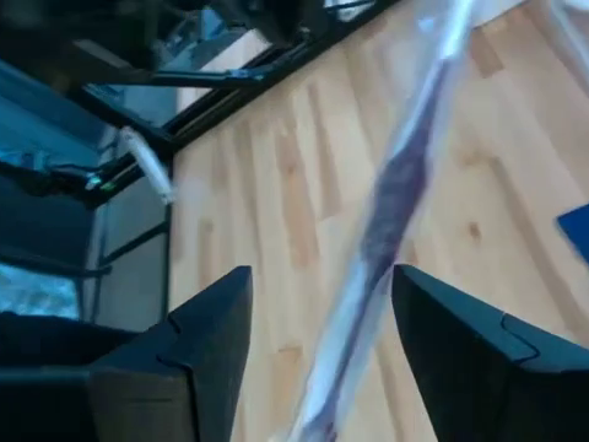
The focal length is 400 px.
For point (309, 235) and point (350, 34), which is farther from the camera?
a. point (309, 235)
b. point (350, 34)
b.

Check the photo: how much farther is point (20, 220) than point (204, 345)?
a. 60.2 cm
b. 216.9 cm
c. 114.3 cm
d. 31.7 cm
b.

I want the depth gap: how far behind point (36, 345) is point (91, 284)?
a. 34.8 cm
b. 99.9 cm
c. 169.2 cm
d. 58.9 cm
c.

